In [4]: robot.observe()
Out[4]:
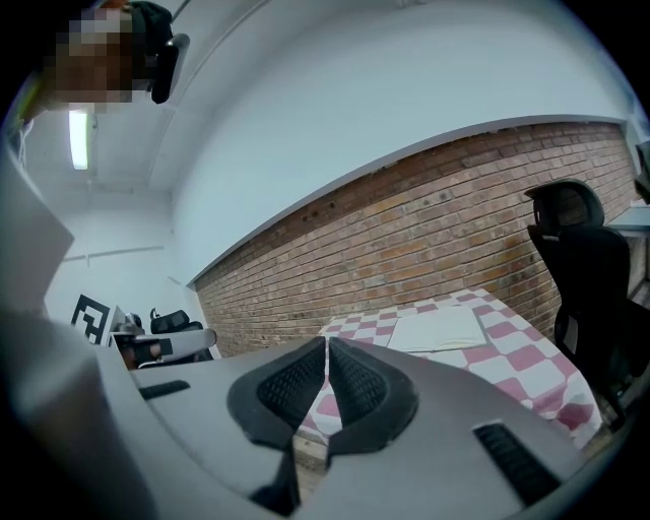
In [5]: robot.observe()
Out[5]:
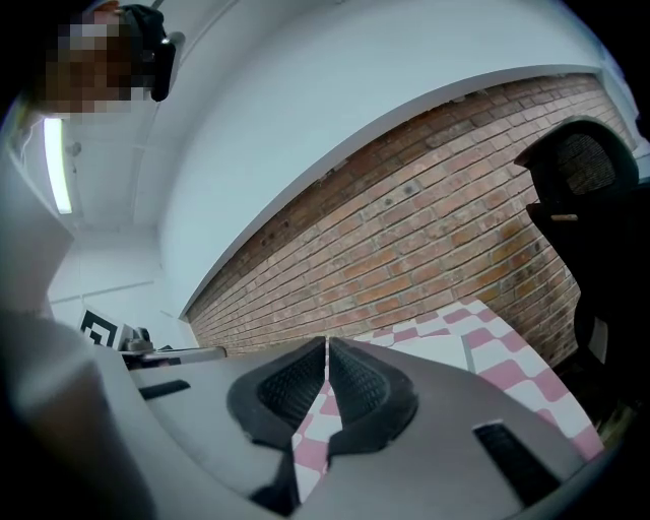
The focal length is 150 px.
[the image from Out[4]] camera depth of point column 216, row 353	1.866 m
